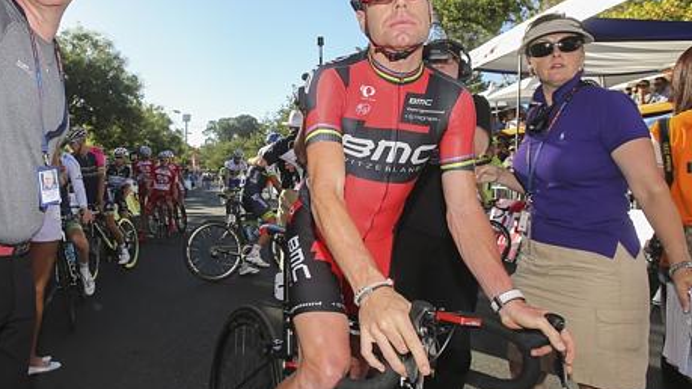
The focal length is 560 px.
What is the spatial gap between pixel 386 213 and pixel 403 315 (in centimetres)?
107

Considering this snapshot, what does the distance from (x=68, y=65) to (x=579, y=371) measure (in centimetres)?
5245

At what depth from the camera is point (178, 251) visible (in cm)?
1275

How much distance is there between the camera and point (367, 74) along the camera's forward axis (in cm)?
227

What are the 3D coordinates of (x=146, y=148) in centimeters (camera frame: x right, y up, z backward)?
(-614, 141, -1659)

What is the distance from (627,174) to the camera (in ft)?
8.55

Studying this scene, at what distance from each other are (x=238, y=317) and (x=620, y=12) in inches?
718

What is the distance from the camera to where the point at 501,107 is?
64.3ft

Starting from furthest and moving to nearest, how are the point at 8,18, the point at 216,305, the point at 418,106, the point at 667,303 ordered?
the point at 216,305 → the point at 667,303 → the point at 418,106 → the point at 8,18

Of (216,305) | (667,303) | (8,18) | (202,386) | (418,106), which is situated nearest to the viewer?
(8,18)

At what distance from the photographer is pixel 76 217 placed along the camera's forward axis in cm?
691

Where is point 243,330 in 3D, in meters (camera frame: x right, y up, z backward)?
(-0.56, -0.74, -2.99)

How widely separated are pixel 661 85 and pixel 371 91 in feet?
37.0

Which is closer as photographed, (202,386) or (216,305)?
(202,386)

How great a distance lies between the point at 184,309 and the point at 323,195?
5.66 meters

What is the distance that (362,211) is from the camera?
2350mm

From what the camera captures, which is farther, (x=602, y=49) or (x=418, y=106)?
(x=602, y=49)

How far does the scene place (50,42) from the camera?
197cm

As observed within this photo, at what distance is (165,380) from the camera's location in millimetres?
4481

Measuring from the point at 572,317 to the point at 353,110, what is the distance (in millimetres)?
1446

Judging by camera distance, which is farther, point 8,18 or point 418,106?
point 418,106

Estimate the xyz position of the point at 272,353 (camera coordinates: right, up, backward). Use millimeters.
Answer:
(-355, -753, -2639)

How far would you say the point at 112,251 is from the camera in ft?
32.7
